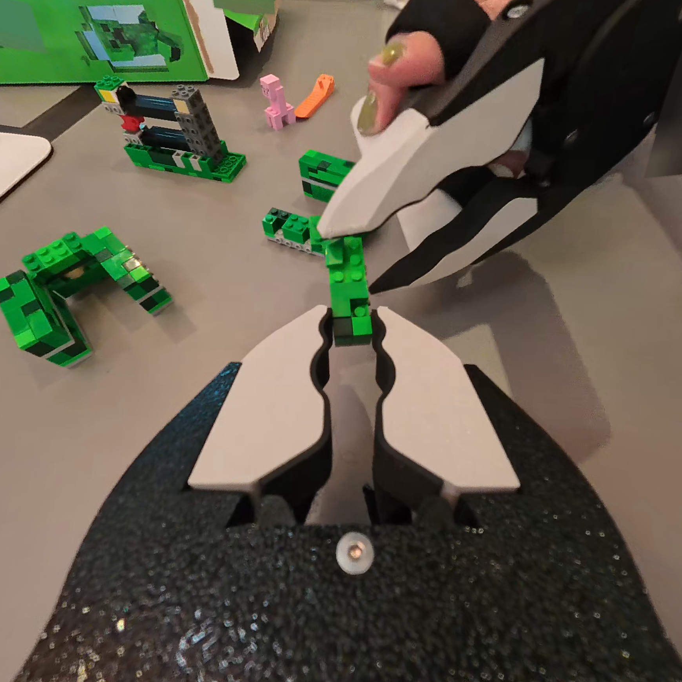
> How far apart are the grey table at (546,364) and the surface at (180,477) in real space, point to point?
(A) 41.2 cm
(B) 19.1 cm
B
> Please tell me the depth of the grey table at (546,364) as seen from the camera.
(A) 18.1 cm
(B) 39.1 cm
A
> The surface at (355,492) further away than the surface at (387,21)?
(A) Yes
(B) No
B
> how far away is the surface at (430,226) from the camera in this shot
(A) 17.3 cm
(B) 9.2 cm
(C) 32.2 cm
A
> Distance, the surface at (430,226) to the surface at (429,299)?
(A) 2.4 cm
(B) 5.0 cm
B
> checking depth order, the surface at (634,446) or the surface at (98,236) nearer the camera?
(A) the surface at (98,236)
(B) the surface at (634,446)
B
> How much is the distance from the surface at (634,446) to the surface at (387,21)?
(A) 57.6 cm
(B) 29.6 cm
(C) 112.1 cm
A
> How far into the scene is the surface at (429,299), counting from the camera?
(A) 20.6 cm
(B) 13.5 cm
A
